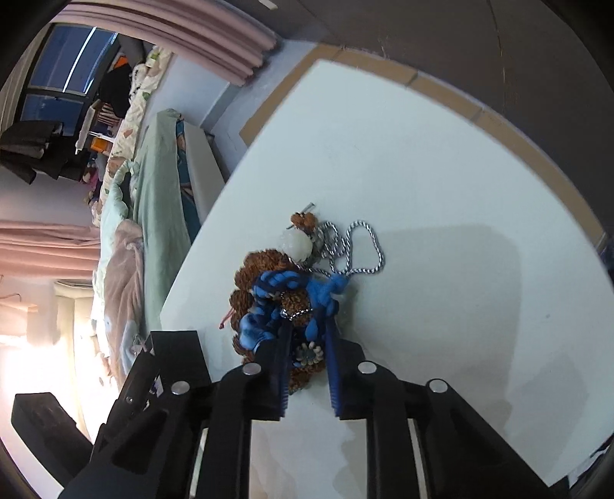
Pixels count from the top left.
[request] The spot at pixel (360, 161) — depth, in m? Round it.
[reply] Approximately 0.13 m.
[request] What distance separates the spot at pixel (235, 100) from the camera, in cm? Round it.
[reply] Approximately 127 cm.
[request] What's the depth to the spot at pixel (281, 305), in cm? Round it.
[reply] Approximately 13 cm.
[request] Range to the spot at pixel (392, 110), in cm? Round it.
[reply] Approximately 12 cm.
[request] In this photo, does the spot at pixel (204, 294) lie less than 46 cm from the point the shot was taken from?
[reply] Yep.
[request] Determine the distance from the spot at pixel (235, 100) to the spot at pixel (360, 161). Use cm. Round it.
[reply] Approximately 162 cm.
